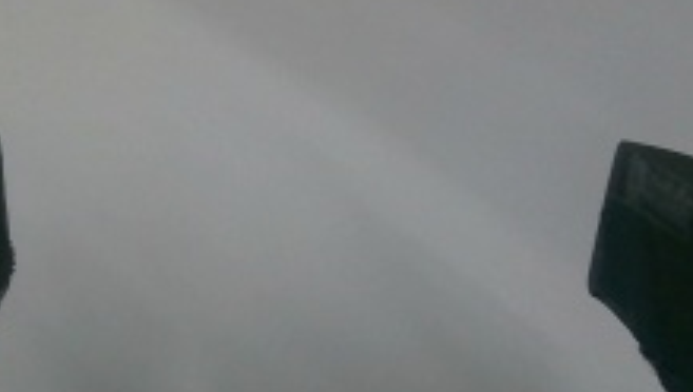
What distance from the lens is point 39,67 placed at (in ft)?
0.66

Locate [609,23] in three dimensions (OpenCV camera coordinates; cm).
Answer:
(9.6, -6.5, 26.9)

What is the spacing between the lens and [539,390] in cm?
17.2

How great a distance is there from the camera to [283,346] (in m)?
0.16

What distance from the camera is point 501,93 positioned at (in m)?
0.23

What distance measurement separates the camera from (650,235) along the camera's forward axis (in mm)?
86

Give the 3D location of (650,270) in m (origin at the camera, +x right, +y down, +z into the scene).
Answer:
(0.034, 0.008, 0.087)

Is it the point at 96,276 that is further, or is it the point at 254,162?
the point at 254,162

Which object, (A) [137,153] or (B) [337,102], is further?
(B) [337,102]

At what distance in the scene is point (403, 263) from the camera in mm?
185

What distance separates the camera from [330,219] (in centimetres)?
18.9

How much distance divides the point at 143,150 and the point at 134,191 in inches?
0.58

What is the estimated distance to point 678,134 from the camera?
0.780ft

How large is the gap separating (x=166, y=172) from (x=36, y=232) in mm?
38

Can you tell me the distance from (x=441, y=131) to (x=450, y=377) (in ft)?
0.26

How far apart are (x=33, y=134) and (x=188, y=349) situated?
0.259 ft

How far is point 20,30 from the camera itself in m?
0.21

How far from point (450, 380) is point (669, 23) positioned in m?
0.18

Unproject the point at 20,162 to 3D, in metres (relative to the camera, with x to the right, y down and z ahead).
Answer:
(-0.090, -0.009, 0.178)

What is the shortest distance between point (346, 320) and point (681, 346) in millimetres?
96

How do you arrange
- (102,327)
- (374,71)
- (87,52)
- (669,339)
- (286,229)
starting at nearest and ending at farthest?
1. (669,339)
2. (102,327)
3. (286,229)
4. (87,52)
5. (374,71)

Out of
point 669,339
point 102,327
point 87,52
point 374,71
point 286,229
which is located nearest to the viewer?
point 669,339
